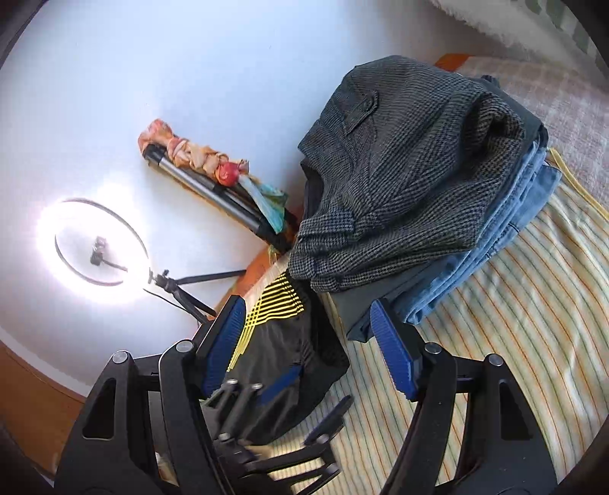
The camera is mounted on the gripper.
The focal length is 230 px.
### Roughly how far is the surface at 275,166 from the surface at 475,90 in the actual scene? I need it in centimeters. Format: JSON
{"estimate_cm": 35.1}

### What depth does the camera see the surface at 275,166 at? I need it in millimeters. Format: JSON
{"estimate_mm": 397}

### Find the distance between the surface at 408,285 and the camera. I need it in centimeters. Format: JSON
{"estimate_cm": 13.2}

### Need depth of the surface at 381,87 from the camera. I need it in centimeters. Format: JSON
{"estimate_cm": 17.0}

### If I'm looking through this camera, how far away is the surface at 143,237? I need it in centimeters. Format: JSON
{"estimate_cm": 39.7}

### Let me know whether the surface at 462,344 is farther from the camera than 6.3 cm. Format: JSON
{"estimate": true}

